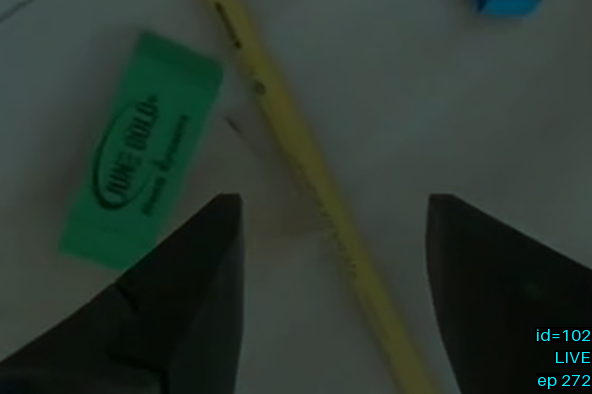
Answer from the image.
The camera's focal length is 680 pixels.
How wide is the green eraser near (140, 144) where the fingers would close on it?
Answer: 1.9 centimeters
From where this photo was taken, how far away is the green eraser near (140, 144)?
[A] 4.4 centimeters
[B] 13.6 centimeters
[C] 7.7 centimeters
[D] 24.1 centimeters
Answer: B
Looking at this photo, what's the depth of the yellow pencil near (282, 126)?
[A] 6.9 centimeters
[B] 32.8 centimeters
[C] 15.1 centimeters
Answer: C
